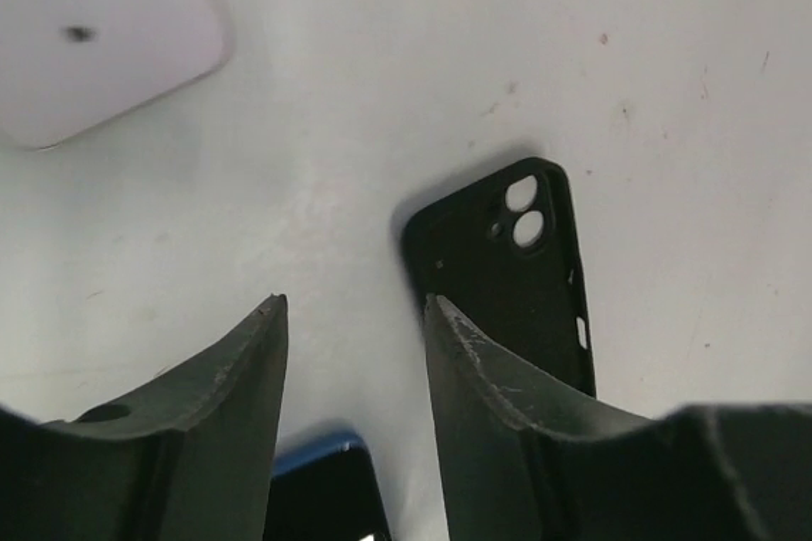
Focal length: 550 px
sideways move needed to align with the white phone seen at (60, 12)? -> Left by 75 millimeters.
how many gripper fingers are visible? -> Two
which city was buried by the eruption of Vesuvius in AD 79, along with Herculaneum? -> Pompeii was buried along with Herculaneum.
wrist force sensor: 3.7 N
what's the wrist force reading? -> 3.7 N
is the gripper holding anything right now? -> No
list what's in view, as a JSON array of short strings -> ["black phone case", "pale rounded object with a dark spot", "black object with a blue edge", "gripper fingers", "white surface"]
Does reaching the black case seen at (507, 274) mean moving the hand left or right? -> Right.
